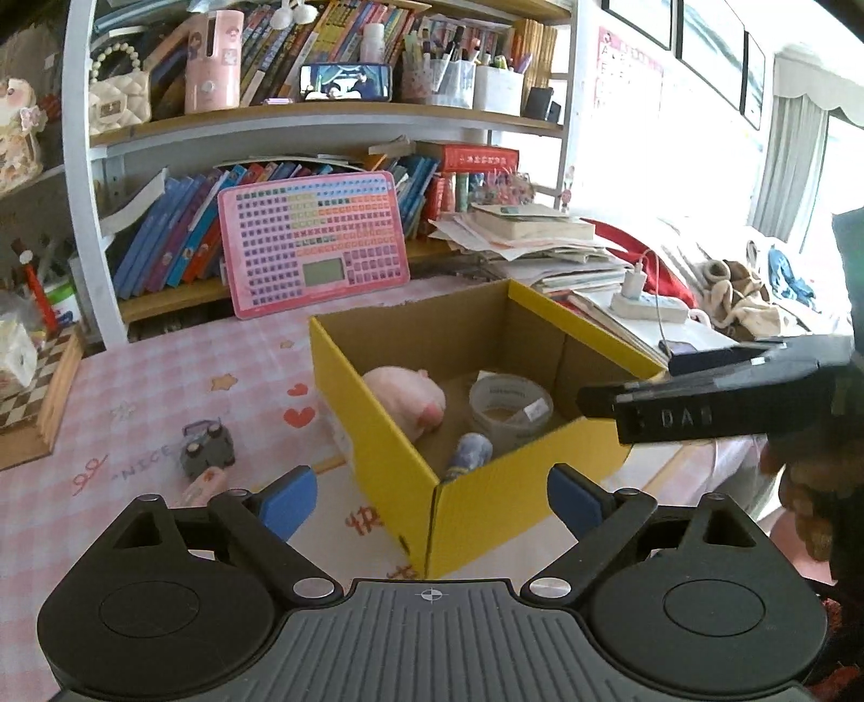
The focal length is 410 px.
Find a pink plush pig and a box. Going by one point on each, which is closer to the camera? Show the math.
Pink plush pig: at (415, 403), depth ≈ 33.3 cm
Box: at (502, 328), depth ≈ 49.1 cm
Depths: 33.3 < 49.1
Closer to the camera: pink plush pig
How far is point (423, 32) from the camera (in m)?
0.55
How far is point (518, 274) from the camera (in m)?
0.68
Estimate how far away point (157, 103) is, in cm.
41.5
